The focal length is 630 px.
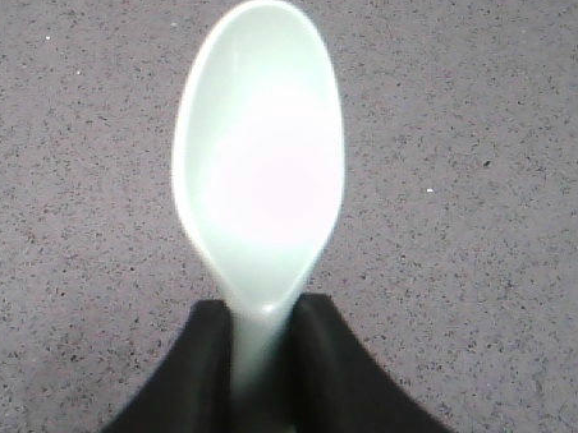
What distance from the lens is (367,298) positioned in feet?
1.369

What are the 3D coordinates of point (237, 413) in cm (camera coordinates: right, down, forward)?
(-1.0, 3.6, 11.9)

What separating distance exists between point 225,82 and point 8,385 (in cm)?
30.7

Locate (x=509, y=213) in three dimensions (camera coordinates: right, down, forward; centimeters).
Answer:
(15.7, -0.2, 46.2)

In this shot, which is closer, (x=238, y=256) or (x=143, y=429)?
(x=143, y=429)

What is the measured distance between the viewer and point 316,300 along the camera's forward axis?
0.115 meters

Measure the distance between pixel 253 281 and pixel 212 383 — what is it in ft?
0.111

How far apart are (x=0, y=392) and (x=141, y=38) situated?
0.264m

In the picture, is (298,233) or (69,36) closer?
(298,233)

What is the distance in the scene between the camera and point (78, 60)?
1.478ft

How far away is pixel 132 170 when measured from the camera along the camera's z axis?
0.423 m

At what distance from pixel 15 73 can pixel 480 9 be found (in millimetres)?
380

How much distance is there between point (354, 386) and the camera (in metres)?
0.086

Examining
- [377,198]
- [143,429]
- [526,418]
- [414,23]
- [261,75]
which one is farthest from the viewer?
[414,23]

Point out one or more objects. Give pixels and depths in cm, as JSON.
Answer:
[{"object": "pale mint-green spoon", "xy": [256, 151], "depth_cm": 11.7}]

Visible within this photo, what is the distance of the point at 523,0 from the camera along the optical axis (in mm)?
556

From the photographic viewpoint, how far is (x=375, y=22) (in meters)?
0.518

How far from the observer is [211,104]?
0.375 ft
